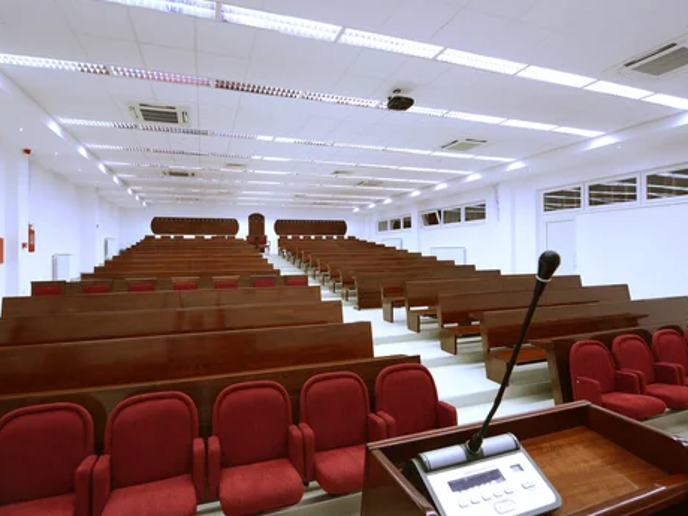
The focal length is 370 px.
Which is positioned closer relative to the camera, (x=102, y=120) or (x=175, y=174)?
(x=102, y=120)

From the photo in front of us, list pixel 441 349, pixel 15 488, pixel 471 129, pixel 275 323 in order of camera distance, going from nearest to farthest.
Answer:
pixel 15 488
pixel 275 323
pixel 441 349
pixel 471 129

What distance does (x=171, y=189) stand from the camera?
37.7 ft

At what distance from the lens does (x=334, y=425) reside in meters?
2.06

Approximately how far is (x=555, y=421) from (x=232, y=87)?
15.1ft

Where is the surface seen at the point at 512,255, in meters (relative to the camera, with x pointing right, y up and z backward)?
(4.20, 0.10, -9.68)

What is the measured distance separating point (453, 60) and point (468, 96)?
1.01m

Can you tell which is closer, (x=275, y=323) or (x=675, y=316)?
(x=275, y=323)

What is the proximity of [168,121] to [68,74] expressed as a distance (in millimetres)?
1579

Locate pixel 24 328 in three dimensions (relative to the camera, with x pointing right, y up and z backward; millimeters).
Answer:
(-2476, -542, -2676)

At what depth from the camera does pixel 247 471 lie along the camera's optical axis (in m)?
1.77

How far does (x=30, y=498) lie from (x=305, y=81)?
14.0 ft

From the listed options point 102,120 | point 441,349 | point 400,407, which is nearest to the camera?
point 400,407

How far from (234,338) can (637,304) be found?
4375mm

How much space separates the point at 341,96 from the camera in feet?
15.8

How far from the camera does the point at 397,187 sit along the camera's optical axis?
1189cm

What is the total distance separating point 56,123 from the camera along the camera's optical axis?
519 centimetres

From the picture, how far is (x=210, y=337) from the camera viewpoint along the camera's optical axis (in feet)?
8.07

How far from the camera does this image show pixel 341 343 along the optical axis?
276cm

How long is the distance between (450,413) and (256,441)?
110 cm

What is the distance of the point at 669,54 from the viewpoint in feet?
13.0

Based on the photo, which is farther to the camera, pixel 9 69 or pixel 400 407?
pixel 9 69

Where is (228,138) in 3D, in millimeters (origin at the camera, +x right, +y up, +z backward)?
(-2107, 2162, -6417)
